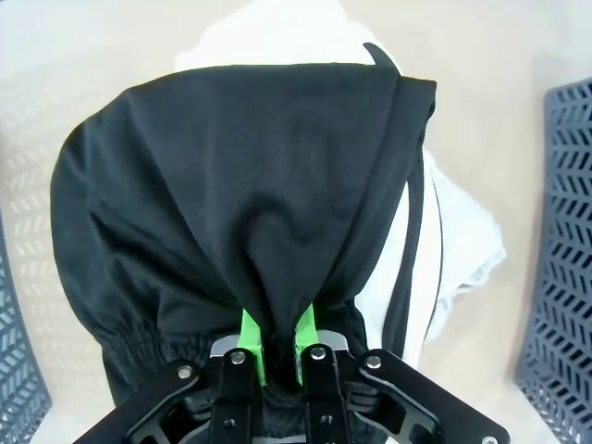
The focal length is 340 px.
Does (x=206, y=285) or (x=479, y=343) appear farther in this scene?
(x=479, y=343)

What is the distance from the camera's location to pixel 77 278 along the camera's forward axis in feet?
0.512

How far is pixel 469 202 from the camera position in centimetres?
17.9

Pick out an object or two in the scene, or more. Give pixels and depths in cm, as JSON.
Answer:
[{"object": "black garment", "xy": [240, 184], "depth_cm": 12.6}]

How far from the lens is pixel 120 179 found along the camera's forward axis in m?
0.139

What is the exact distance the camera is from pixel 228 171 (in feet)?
0.418

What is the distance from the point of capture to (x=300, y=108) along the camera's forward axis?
4.96 inches

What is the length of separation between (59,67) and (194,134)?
0.164 metres

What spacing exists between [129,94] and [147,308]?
10.3cm

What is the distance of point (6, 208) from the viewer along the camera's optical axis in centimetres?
20.1

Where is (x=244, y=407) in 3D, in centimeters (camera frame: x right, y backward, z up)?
(-1.4, -8.0, -4.7)

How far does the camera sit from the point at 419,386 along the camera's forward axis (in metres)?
0.086

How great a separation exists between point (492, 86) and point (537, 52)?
0.069 m

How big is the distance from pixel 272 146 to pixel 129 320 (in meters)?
0.110

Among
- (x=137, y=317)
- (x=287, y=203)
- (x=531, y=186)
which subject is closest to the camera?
(x=287, y=203)

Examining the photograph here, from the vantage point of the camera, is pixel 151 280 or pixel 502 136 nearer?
pixel 151 280

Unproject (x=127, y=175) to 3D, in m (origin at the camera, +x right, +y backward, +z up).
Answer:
(-0.077, -0.138, 0.025)

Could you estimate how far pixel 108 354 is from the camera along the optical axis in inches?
6.25
